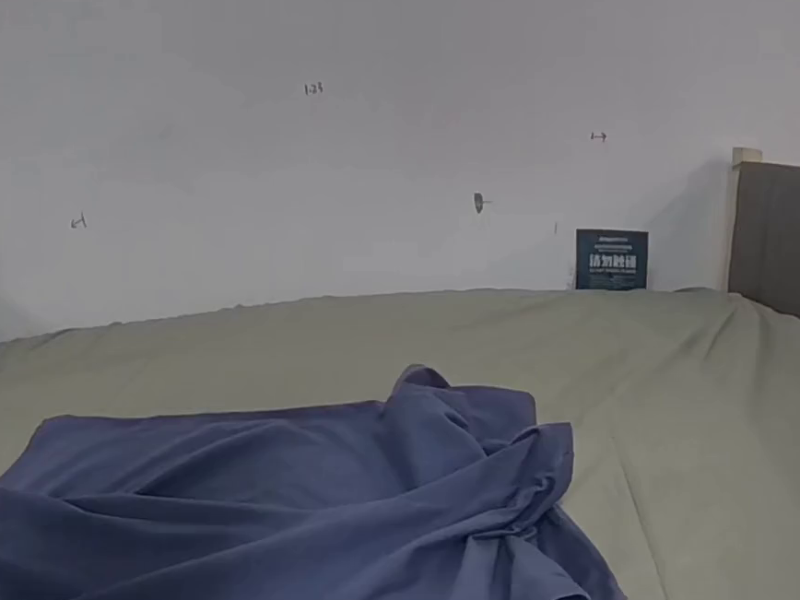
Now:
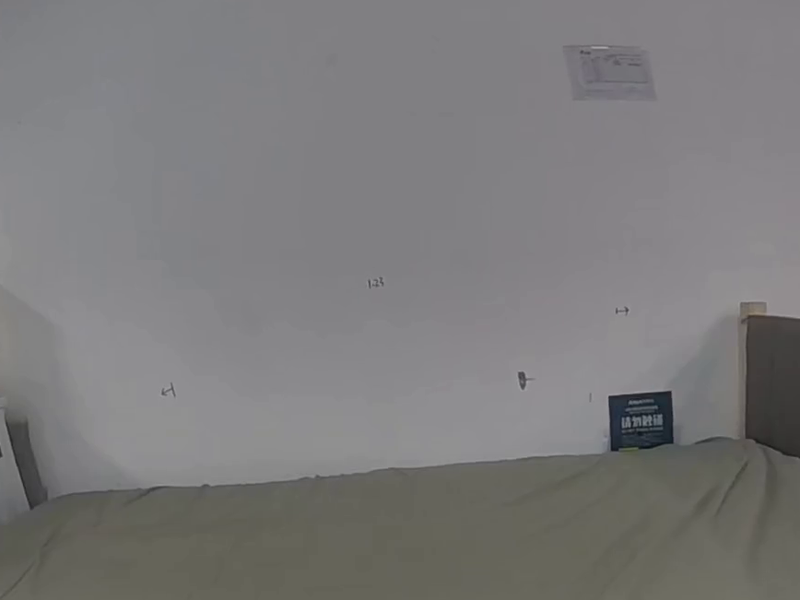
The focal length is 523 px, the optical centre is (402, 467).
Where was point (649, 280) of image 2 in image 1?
[632, 109]
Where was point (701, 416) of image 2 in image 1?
[680, 263]
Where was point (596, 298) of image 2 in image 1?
[570, 120]
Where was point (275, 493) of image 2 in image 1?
[188, 325]
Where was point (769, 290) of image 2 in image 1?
[765, 143]
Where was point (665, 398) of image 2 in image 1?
[641, 239]
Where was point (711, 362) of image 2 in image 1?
[694, 207]
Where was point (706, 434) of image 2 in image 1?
[684, 283]
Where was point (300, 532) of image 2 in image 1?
[207, 361]
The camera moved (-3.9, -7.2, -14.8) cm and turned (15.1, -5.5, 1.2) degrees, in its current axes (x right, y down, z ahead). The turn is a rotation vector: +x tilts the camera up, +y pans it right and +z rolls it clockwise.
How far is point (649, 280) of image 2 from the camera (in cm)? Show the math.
Match in image 1: (632, 109)
Lens distortion: too large to triangulate
Estimated depth ≈ 118.3 cm
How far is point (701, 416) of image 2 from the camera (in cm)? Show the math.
Match in image 1: (680, 263)
Lens distortion: too large to triangulate
Estimated depth ≈ 126.1 cm
